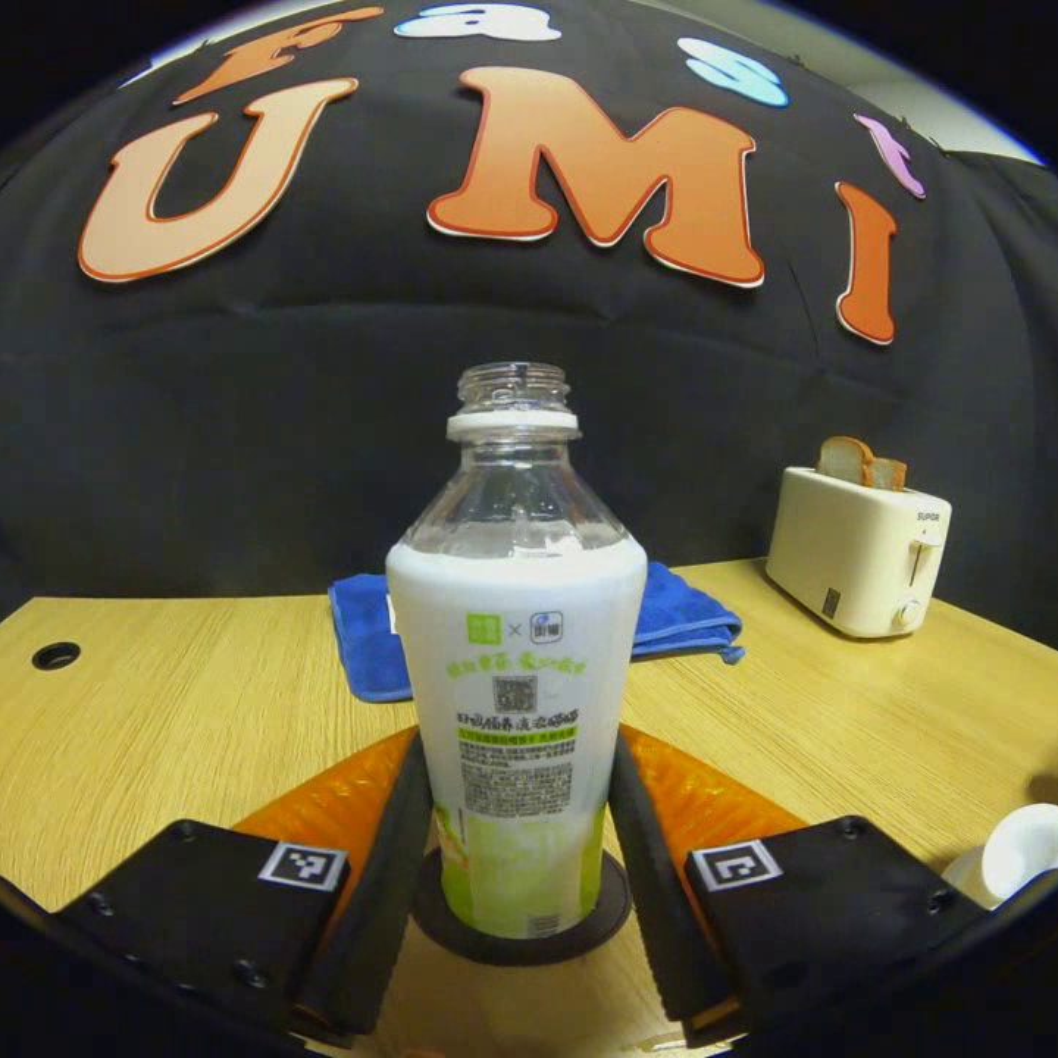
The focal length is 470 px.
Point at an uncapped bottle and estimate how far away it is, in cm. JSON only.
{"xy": [516, 661], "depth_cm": 9.1}
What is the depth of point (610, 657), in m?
0.10
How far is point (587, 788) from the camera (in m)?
0.11
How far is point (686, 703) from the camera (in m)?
0.32
